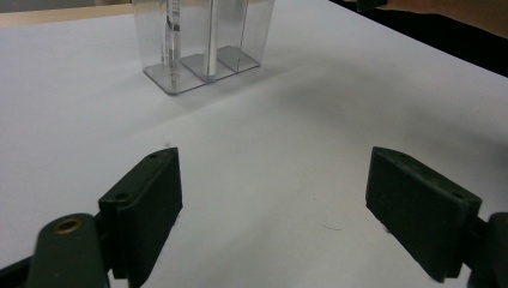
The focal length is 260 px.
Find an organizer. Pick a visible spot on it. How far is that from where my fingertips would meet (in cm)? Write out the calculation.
Where the fingertips would meet: pixel (276, 161), depth ≈ 11.4 cm
Organizer: pixel (198, 41), depth ≈ 22.8 cm
Ahead = object depth − fingertip depth = 22.8 − 11.4 = 11.4 cm
Right of the fingertips ≈ -5.8 cm
Down from the fingertips ≈ -9.8 cm
Total distance = √(ahead² + right² + down²) = √(11.4² + (-5.8)² + (-9.8)²) = 16.1 cm
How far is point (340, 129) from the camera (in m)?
0.255
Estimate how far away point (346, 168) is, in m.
0.218
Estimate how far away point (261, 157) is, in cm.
21.1
